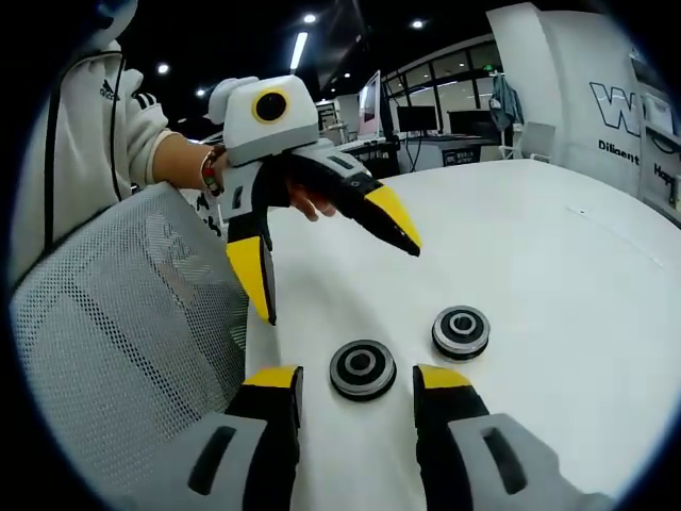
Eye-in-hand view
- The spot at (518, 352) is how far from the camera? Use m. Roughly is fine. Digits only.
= 0.12
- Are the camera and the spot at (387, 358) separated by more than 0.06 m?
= yep
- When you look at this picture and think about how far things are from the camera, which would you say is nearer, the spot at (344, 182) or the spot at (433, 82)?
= spot at (344, 182)
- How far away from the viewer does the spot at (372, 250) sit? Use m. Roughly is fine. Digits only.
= 0.29
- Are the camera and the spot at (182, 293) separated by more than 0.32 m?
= nope
